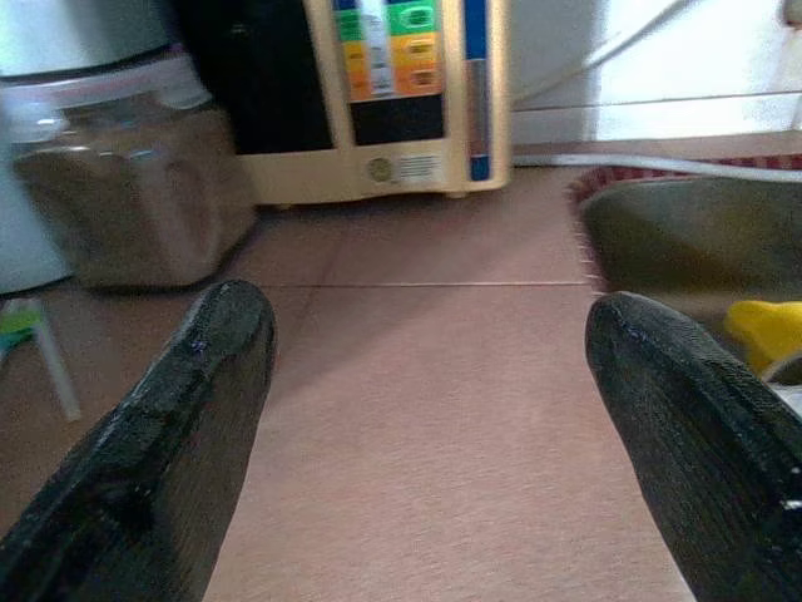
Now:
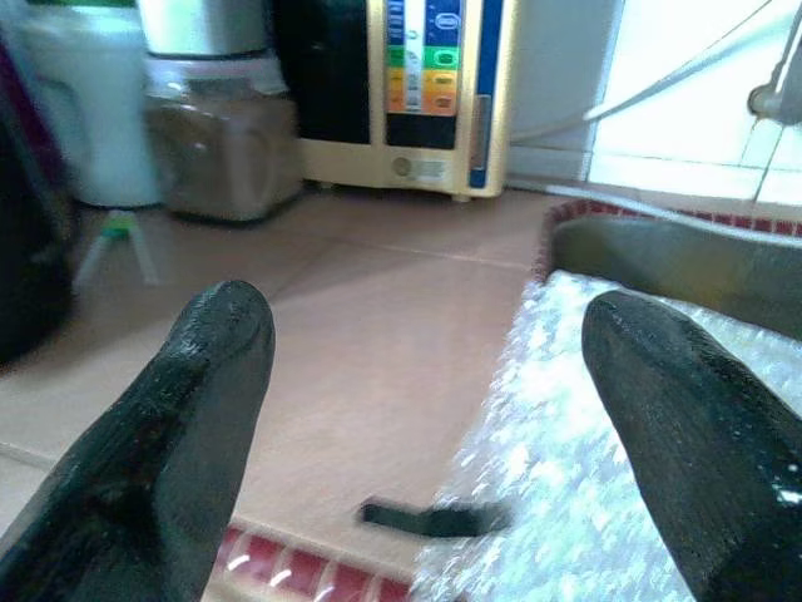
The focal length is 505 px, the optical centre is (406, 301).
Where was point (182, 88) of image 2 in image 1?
[60, 123]
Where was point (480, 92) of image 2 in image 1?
[470, 56]
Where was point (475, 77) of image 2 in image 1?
[461, 36]
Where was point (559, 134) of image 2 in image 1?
[557, 90]
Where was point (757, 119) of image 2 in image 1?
[794, 32]
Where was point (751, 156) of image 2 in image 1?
[787, 78]
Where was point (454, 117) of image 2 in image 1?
[439, 95]
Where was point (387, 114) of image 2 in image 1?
[351, 105]
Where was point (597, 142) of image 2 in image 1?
[602, 91]
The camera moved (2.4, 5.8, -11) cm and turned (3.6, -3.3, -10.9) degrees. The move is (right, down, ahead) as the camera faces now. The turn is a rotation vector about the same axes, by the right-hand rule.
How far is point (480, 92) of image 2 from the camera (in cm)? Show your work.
Same point in image 1: (470, 56)
Lens distortion: small
With the camera's turn undone = (470, 56) rotated by (-3.6, 3.3, 10.9) degrees = (539, 110)
Disparity in x = 539 − 480 = 59 px
Pixels from centre = 539 − 406 = 133 px
Depth = (focal length × move right − pixels from centre × move ahead) ÷ disparity = (505 × 2.4 − 133 × (-11)) ÷ 59 = (1212 − (-1463)) ÷ 59 = 2675 ÷ 59 = 45.3 cm
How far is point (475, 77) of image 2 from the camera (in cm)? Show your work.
Same point in image 1: (461, 36)
Lens distortion: small
With the camera's turn undone = (461, 36) rotated by (-3.6, 3.3, 10.9) degrees = (534, 90)
Disparity in x = 534 − 475 = 59 px
Pixels from centre = 534 − 406 = 128 px
Depth = (focal length × move right − pixels from centre × move ahead) ÷ disparity = (505 × 2.4 − 128 × (-11)) ÷ 59 = (1212 − (-1408)) ÷ 59 = 2620 ÷ 59 = 44.4 cm
